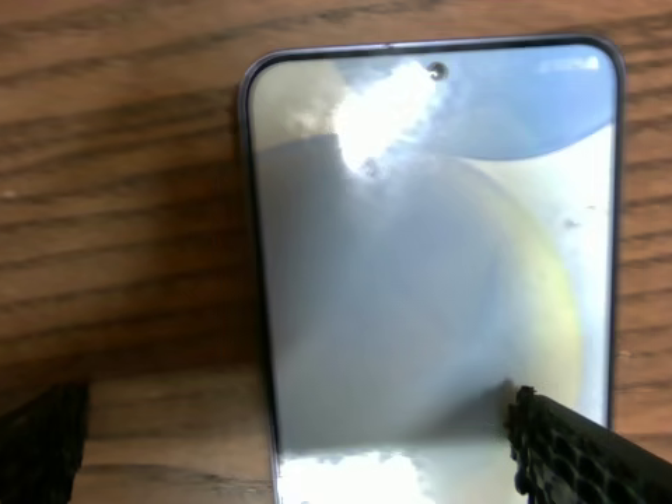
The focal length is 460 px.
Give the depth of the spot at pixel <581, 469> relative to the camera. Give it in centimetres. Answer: 7.8
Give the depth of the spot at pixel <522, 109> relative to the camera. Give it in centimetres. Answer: 9.2
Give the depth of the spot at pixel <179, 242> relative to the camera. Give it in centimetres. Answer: 9.3
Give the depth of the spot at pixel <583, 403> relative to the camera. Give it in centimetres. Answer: 10.6
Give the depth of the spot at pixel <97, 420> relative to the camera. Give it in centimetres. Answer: 9.5
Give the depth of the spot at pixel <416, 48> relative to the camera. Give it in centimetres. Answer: 8.9
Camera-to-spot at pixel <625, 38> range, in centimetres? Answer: 10.2
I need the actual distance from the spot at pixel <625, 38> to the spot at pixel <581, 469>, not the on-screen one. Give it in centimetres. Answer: 8.8
